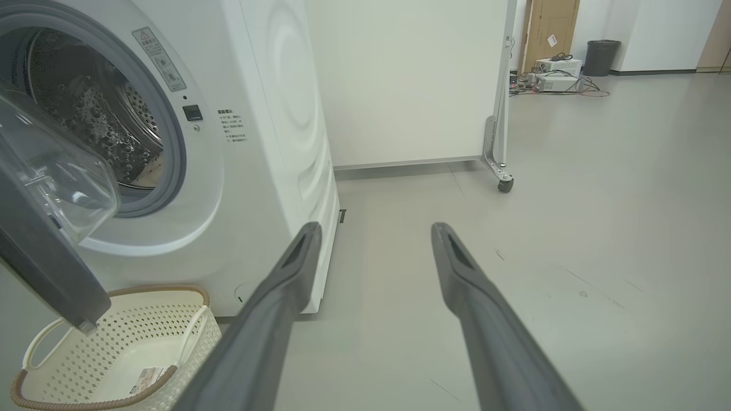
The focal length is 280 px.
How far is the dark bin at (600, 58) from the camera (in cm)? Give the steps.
Physical span ≈ 28.6 cm
Opposite edges: (598, 76), (604, 40)
Span in the image = sqrt((604 - 598)^2 + (76 - 40)^2) = 36 px
Distance from the camera = focal length * physical span / span in the image = 280 * 28.6 / 36 = 222.4 cm
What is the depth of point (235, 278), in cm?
56.4
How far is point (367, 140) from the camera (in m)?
1.06
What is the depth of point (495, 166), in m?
1.07
